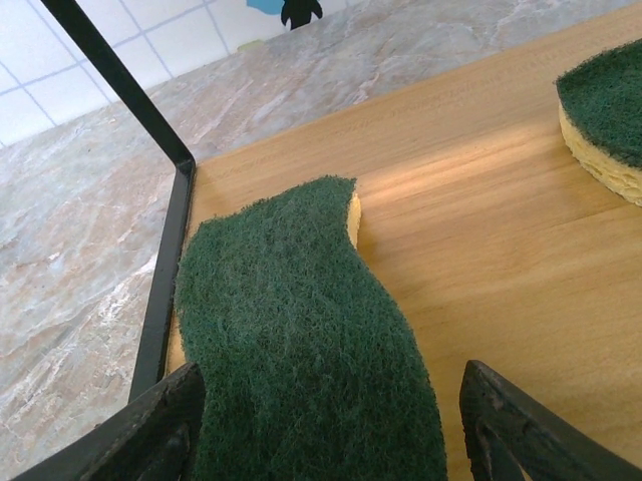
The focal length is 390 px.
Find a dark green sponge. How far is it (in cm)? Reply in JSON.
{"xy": [302, 345], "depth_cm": 10.7}
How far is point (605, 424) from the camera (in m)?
0.094
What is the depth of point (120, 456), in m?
0.060
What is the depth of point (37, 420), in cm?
16.7
